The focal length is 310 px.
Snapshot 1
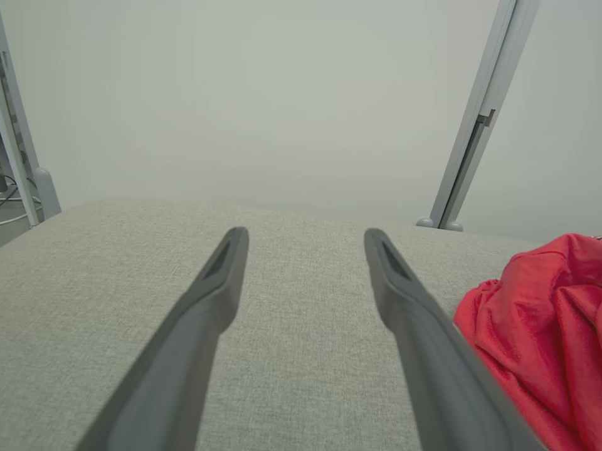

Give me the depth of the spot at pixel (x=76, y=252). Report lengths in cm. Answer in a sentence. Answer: The spot at pixel (x=76, y=252) is at a depth of 32.1 centimetres.
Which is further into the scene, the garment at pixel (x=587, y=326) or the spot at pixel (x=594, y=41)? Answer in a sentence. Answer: In this photo, of the garment at pixel (x=587, y=326) and the spot at pixel (x=594, y=41), the more distant one is the spot at pixel (x=594, y=41).
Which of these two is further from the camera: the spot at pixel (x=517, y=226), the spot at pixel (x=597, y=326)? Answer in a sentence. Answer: From the camera's viewpoint, the farther of the spot at pixel (x=517, y=226) and the spot at pixel (x=597, y=326) is the spot at pixel (x=517, y=226).
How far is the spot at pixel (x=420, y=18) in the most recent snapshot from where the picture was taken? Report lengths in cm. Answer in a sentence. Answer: The range from the camera to the spot at pixel (x=420, y=18) in the most recent snapshot is 52.5 centimetres.
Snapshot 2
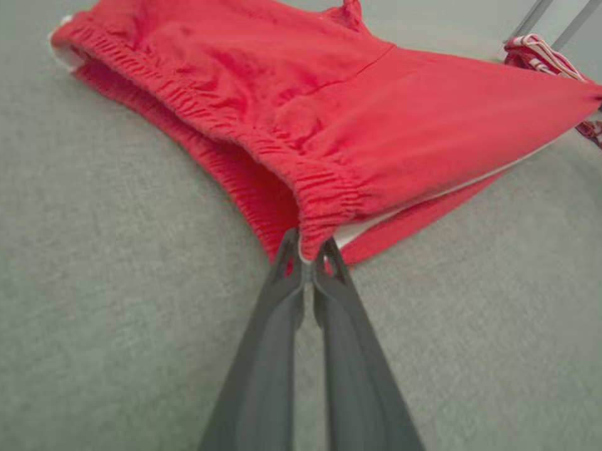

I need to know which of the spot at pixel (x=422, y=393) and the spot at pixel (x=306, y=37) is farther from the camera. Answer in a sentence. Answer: Looking at the spot at pixel (x=422, y=393) and the spot at pixel (x=306, y=37), the one further back is the spot at pixel (x=306, y=37).
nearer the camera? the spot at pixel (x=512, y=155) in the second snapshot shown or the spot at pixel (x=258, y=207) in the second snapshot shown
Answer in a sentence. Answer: In the comparison between the spot at pixel (x=512, y=155) in the second snapshot shown and the spot at pixel (x=258, y=207) in the second snapshot shown, the closer to the camera is the spot at pixel (x=258, y=207) in the second snapshot shown.
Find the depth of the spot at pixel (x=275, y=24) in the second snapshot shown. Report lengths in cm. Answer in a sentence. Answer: In camera coordinates, the spot at pixel (x=275, y=24) in the second snapshot shown has a depth of 20.5 centimetres.
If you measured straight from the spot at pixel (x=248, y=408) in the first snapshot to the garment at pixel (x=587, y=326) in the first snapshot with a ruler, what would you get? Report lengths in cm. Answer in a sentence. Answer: From the spot at pixel (x=248, y=408) in the first snapshot to the garment at pixel (x=587, y=326) in the first snapshot it is 22.1 centimetres.
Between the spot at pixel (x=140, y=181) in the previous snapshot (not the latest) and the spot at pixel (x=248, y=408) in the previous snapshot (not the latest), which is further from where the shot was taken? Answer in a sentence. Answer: Measured from the camera, the farther of the spot at pixel (x=248, y=408) in the previous snapshot (not the latest) and the spot at pixel (x=140, y=181) in the previous snapshot (not the latest) is the spot at pixel (x=140, y=181) in the previous snapshot (not the latest).
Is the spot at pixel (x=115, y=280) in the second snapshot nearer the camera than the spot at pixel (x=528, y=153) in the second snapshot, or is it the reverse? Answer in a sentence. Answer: Comparing the spot at pixel (x=115, y=280) in the second snapshot and the spot at pixel (x=528, y=153) in the second snapshot, the smaller distance from the camera belongs to the spot at pixel (x=115, y=280) in the second snapshot.
